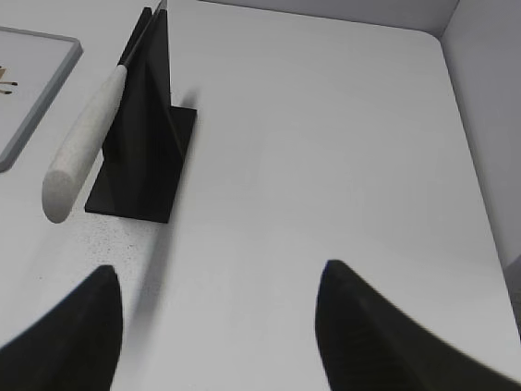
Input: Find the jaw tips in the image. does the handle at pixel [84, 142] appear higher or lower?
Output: higher
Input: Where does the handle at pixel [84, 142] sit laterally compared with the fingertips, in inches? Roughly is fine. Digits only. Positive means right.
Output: -3
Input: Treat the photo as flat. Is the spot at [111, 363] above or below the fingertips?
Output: below
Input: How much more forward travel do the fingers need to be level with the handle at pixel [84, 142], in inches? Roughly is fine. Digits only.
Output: 7
